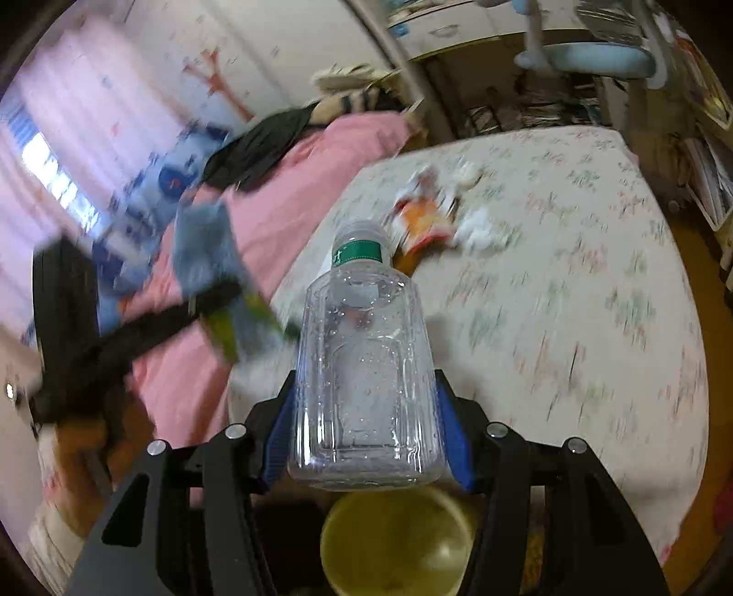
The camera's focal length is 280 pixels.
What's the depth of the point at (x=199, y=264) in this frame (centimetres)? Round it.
Maybe 17 centimetres.
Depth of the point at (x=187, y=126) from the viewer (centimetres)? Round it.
Maybe 113 centimetres.
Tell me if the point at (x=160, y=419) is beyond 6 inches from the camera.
Yes.
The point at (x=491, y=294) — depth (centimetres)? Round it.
Close to 23 centimetres.
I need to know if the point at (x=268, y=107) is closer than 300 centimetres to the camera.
Yes.
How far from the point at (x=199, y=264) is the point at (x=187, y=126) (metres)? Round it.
Roughly 1.67 metres in a straight line.
